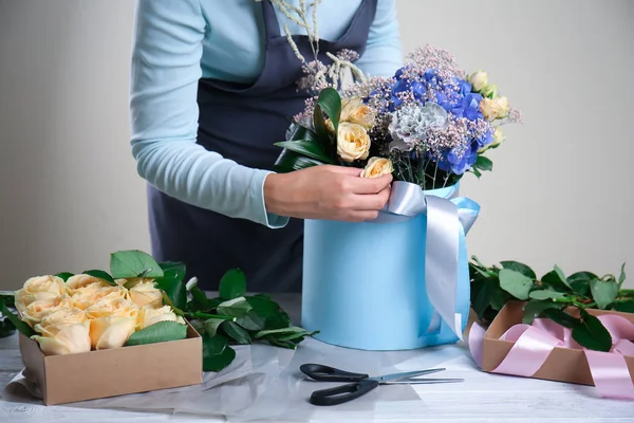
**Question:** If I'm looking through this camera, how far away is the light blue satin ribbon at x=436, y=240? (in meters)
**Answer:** 1.495 m

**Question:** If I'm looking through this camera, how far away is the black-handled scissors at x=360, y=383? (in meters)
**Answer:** 1.409 m

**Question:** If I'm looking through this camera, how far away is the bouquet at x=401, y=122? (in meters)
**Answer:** 1.452 m

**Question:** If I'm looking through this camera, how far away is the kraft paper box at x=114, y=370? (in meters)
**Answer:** 1.371 m

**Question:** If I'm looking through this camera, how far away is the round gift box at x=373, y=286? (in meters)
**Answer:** 1.531 m

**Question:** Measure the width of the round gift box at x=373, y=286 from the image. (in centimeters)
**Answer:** 21.6 cm

